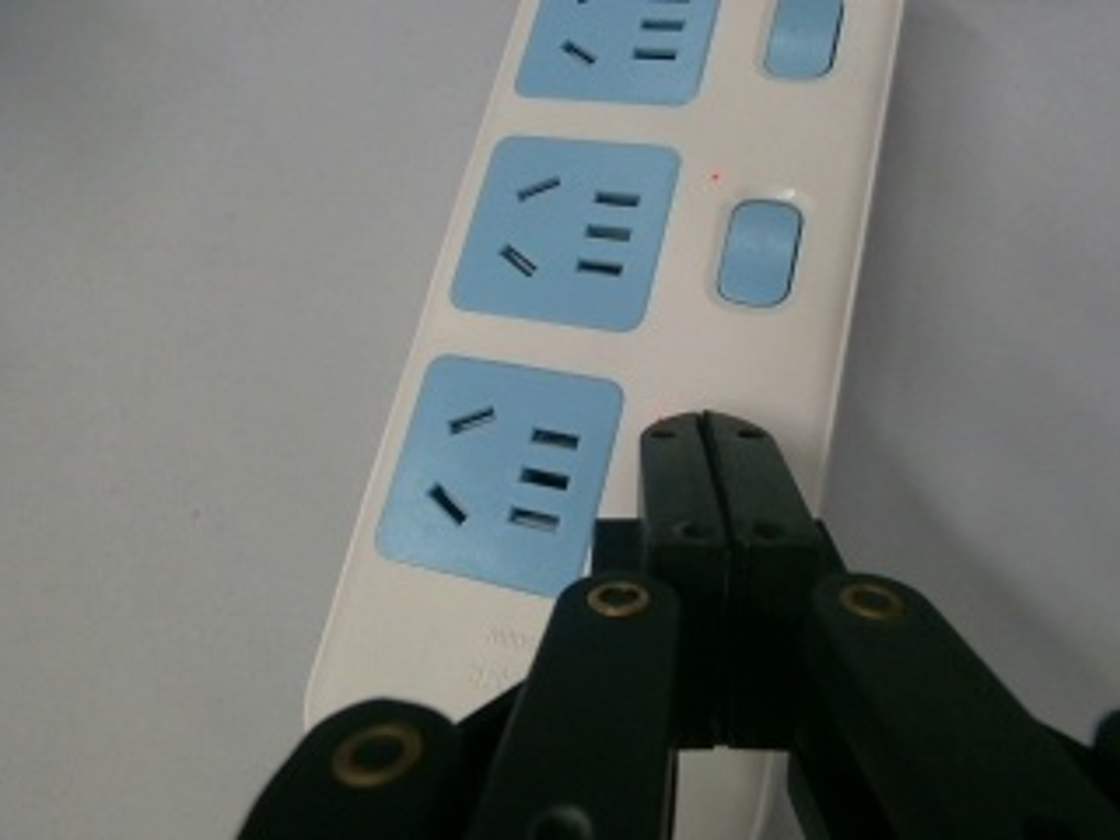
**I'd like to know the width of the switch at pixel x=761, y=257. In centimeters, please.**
1.1 cm

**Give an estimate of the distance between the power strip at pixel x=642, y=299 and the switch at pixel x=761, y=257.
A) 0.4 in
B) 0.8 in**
B) 0.8 in

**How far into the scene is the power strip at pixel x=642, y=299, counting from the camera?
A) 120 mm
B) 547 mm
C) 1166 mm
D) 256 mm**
A) 120 mm

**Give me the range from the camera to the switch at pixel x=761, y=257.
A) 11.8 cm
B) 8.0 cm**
A) 11.8 cm

